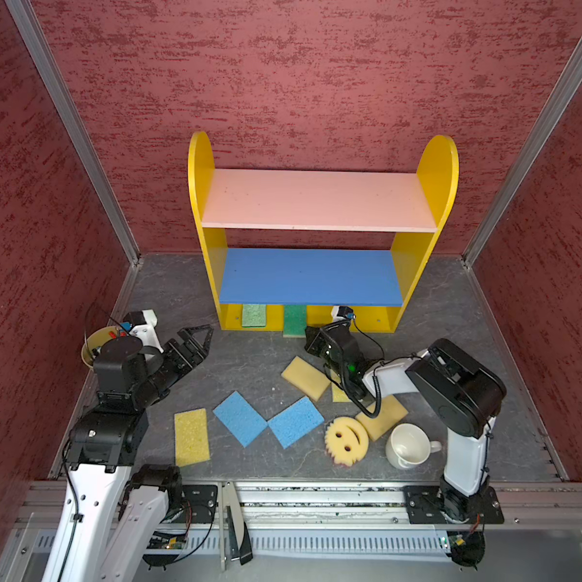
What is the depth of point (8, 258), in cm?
70.8
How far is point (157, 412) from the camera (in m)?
0.883
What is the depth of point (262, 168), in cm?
99.3
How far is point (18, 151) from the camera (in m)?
0.735
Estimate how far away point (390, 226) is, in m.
0.732
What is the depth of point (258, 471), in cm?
79.7
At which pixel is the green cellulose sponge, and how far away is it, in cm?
(253, 315), 103.9 cm
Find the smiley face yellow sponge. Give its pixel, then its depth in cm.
(347, 438), 81.7 cm
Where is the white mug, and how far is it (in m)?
(408, 446), 0.828 m
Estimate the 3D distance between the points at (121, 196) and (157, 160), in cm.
19.6
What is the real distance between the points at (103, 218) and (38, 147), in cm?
30.6
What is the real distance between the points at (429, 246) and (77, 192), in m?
0.916
